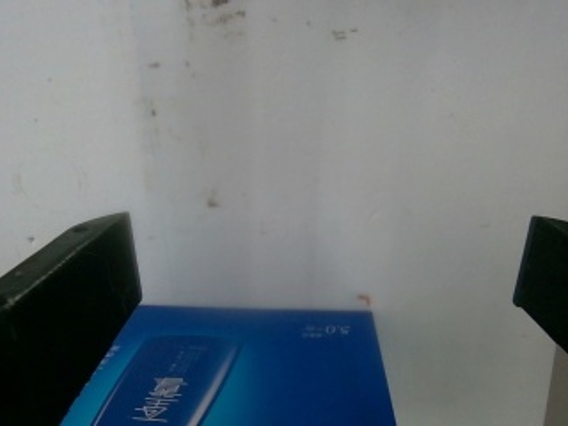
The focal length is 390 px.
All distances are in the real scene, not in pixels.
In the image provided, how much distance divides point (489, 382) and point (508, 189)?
0.158 meters

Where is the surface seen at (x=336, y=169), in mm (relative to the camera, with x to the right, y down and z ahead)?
(37, -31, 272)

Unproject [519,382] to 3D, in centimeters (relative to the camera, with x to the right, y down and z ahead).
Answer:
(18.7, 13.5, 30.2)

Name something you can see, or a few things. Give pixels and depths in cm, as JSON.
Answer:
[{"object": "box", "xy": [251, 373], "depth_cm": 22.8}]

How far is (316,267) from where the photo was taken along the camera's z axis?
0.961ft

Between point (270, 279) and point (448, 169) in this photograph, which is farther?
point (270, 279)

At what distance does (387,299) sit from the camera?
0.965 ft

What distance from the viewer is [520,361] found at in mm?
297

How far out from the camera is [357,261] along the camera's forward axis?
28.8 cm

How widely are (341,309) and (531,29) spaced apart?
0.228 m

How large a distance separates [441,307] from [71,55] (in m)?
0.325

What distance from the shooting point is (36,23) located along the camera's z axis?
0.265 meters

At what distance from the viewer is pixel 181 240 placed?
0.298m

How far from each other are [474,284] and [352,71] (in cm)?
17.9

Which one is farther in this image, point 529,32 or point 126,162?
point 126,162

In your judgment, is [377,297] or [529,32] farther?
[377,297]

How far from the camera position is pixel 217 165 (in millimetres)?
279

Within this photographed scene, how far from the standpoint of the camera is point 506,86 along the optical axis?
9.70 inches
